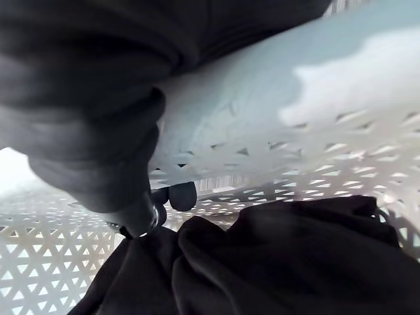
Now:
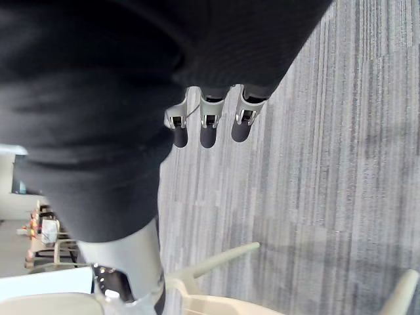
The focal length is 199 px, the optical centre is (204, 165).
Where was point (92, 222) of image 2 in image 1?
on the gripper
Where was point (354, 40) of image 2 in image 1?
out of view
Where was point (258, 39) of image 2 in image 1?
on the gripper
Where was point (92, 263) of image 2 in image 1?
on the gripper
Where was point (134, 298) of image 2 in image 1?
on the gripper
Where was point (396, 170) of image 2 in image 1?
out of view
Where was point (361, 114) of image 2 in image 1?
out of view
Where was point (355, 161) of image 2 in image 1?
out of view
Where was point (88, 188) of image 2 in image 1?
on the gripper
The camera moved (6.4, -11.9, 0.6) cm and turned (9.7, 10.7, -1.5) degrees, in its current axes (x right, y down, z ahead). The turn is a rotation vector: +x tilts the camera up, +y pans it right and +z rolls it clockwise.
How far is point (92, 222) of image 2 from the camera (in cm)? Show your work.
In image 1: it moves with the camera, so can't triangulate
Estimated depth ~ 6.1 cm
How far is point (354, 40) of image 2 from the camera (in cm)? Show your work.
In image 1: out of view, so can't triangulate
Estimated depth ~ 58.2 cm
